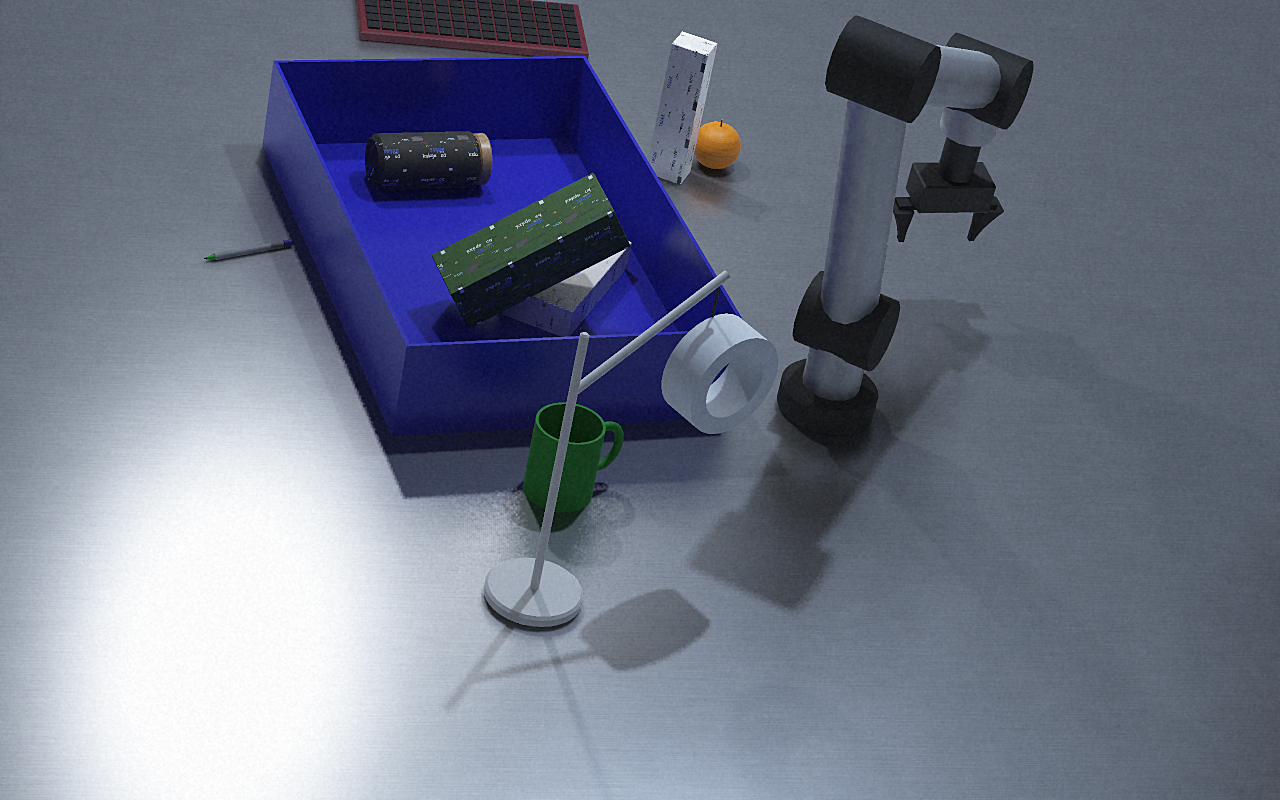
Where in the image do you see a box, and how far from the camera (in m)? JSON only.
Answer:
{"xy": [531, 250], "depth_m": 3.940}

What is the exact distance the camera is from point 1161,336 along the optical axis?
4.251m

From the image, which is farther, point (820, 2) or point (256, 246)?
point (820, 2)

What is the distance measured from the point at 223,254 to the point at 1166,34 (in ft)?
5.110

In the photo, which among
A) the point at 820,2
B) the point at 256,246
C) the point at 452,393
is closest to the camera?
the point at 452,393

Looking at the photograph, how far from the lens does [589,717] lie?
3469mm

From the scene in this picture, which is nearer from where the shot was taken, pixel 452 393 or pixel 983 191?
pixel 452 393

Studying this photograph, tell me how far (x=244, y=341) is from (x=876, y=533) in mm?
740

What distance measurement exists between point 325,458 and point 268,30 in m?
0.923

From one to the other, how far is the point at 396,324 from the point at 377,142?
0.468 meters

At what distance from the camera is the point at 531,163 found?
432.0 cm

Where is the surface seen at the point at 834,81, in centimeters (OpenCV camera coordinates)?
(20.3, -33.2, 362.4)

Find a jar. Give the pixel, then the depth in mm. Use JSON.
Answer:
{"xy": [428, 160], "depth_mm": 4181}

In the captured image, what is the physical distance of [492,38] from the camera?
4.535 m

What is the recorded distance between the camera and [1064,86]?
15.542ft

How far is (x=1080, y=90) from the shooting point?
4736mm

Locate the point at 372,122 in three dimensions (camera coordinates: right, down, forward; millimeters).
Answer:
(-329, -341, 4277)

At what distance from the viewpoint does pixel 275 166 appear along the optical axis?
419.8cm

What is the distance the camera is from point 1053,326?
422.6 centimetres
